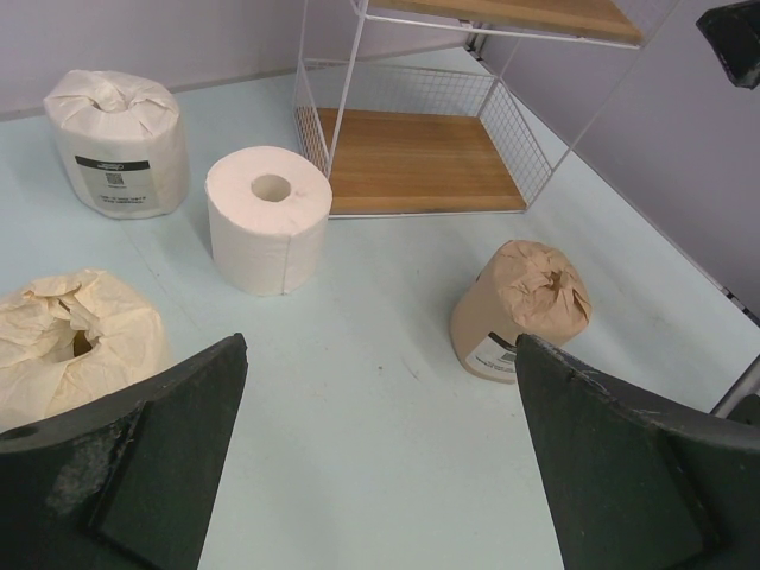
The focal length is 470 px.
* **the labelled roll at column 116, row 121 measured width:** 10.9 centimetres
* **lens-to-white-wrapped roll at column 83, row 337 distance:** 31.9 centimetres
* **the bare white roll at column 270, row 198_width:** 10.6 centimetres
